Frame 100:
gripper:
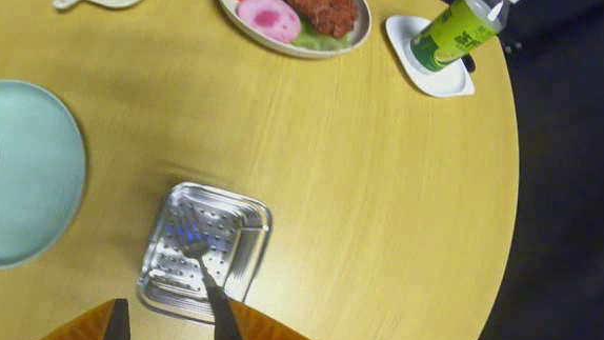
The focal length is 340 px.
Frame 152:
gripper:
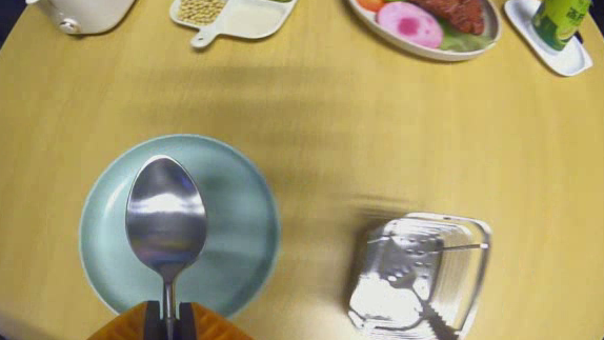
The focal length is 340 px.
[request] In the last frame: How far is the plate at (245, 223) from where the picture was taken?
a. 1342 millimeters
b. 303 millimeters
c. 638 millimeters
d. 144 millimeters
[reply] b
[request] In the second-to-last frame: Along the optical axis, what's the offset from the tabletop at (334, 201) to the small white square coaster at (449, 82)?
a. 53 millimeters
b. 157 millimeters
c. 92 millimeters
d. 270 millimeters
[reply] c
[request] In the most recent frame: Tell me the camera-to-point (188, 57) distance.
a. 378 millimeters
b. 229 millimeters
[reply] a
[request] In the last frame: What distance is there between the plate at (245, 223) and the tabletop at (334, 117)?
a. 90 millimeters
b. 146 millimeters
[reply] b
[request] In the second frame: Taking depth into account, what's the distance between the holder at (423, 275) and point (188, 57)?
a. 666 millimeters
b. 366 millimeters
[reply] b
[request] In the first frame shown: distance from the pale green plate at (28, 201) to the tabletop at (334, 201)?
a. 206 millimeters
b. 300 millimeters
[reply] b
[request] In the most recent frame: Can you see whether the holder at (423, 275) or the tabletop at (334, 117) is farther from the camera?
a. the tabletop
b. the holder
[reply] a
